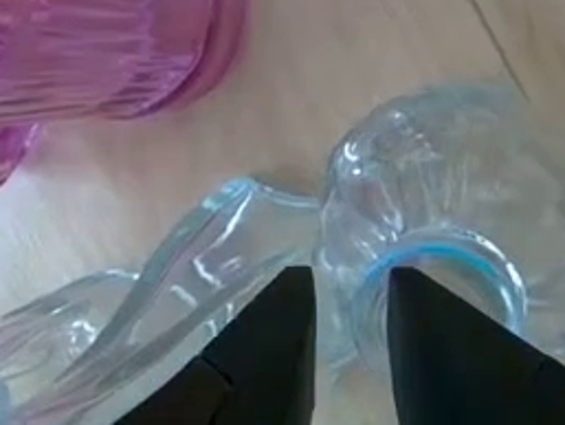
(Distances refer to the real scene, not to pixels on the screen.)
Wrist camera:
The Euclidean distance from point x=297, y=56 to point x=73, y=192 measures nine centimetres.
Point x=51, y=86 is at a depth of fifteen centimetres.
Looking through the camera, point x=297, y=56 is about nineteen centimetres away.
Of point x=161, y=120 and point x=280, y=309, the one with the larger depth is point x=161, y=120.
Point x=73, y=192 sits twenty-three centimetres from the camera.
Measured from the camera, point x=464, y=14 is seventeen centimetres away.
